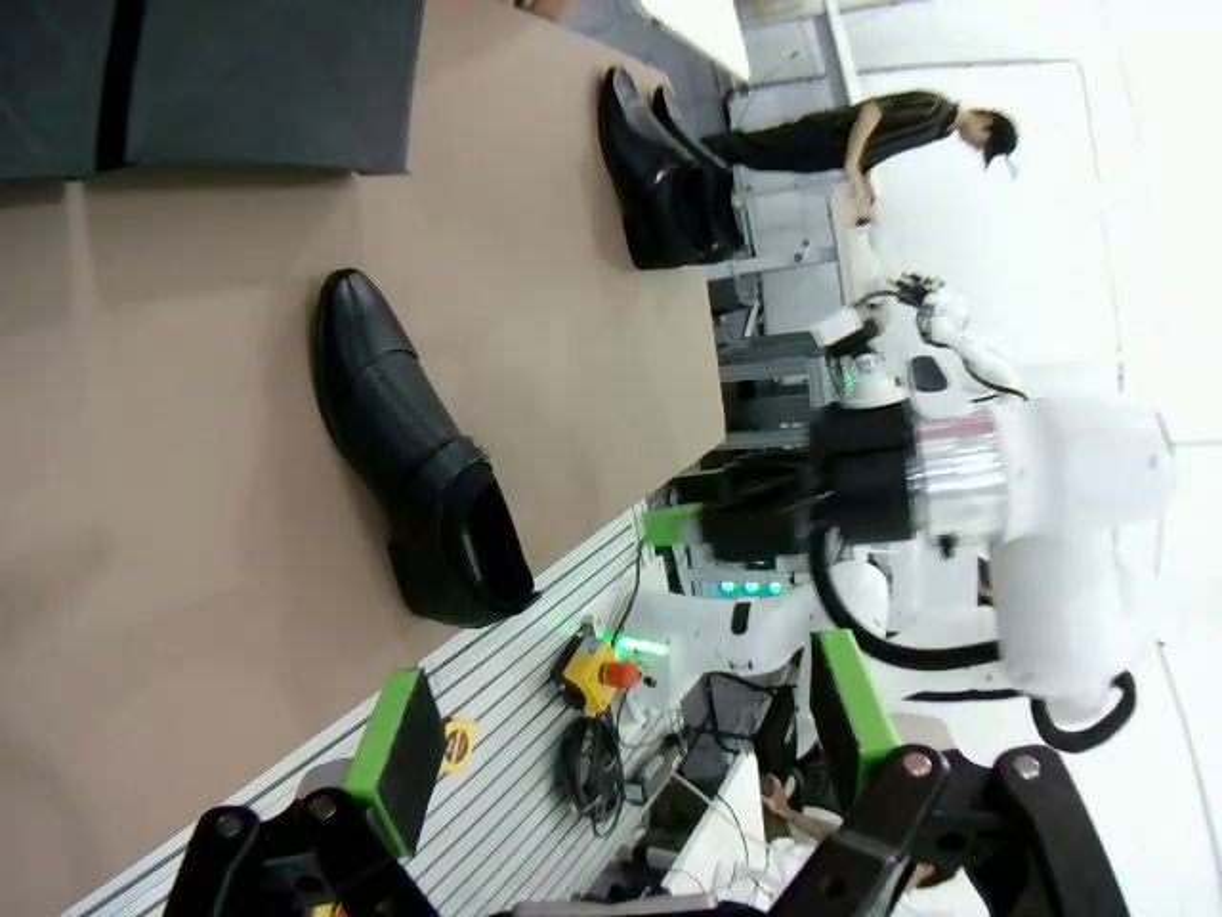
**Question:** Can you tell whether the shoe at pixel [455, 553] is broader than 3 centimeters?
**Answer:** yes

**Question:** Out of the white slatted rack at pixel [503, 841] and the shoe at pixel [455, 553], which is closer in?
**Answer:** shoe

**Question:** How far apart are the shoe at pixel [455, 553] and the white slatted rack at pixel [503, 841] in real space, point to point (cm)? Round it. Leave out the unit.
**Answer:** 56

**Question:** What's the span of the shoe at pixel [455, 553] along its longest direction (cm)? Round it. Leave out the unit.
**Answer:** 26

